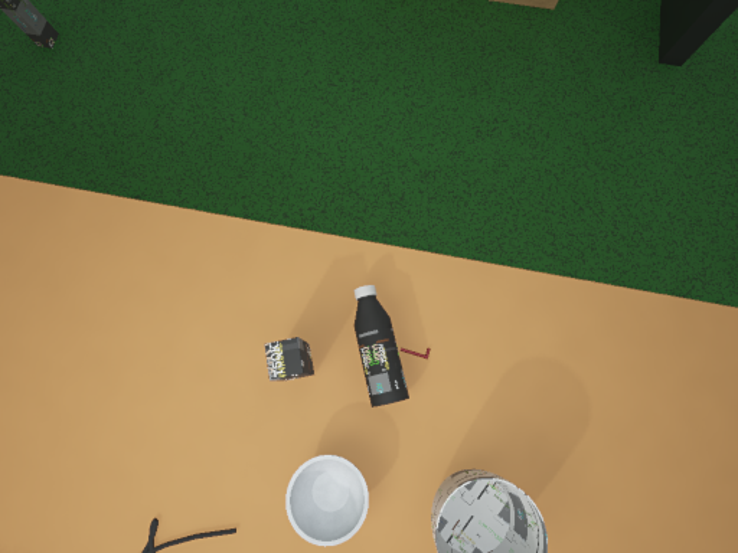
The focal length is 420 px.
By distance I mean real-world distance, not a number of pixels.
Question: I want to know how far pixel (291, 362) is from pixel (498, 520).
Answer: 0.329 meters

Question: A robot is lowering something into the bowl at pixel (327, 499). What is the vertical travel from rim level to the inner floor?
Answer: 0.040 meters

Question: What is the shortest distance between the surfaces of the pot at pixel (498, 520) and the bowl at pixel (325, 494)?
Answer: 0.075 meters

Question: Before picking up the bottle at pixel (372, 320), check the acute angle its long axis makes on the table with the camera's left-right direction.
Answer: 77°

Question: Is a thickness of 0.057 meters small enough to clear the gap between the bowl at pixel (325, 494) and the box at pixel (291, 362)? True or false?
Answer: true

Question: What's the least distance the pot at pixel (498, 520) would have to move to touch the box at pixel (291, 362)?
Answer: 0.209 meters

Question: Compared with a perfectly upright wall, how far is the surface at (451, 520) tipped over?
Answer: 90°

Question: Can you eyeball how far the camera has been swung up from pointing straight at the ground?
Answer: 14°

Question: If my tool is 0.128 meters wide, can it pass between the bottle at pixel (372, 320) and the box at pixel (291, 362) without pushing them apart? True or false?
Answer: false

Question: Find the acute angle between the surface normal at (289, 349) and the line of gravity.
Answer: 0°

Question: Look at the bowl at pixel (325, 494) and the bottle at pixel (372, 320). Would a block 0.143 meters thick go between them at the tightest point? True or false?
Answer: false

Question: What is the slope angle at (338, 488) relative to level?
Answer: 0°

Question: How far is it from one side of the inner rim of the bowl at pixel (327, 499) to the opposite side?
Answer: 0.090 meters

